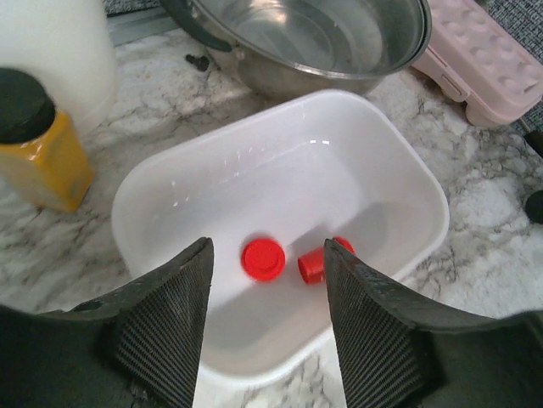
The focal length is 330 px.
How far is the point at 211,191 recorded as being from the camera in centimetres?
29.2

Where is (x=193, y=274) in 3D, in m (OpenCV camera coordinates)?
(-0.026, 0.023, 0.112)

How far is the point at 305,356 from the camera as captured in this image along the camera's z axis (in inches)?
7.85

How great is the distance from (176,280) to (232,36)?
0.23 m

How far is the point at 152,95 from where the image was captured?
0.32m

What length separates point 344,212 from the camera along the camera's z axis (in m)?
0.32

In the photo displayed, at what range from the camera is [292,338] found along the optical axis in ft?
0.79

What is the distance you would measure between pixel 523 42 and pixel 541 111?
95mm

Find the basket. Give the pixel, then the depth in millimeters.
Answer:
(399,170), 307 millimeters

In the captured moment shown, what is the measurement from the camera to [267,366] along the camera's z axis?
195 mm

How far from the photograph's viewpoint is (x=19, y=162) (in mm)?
192

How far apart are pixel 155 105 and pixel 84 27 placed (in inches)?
4.14

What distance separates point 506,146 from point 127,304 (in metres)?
0.50

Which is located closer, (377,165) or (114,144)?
(114,144)

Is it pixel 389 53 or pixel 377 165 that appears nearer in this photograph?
pixel 377 165

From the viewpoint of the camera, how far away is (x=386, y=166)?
0.32 m

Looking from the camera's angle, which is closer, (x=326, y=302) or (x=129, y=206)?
(x=129, y=206)

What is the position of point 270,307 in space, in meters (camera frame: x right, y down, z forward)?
(-0.001, 0.083, 0.269)
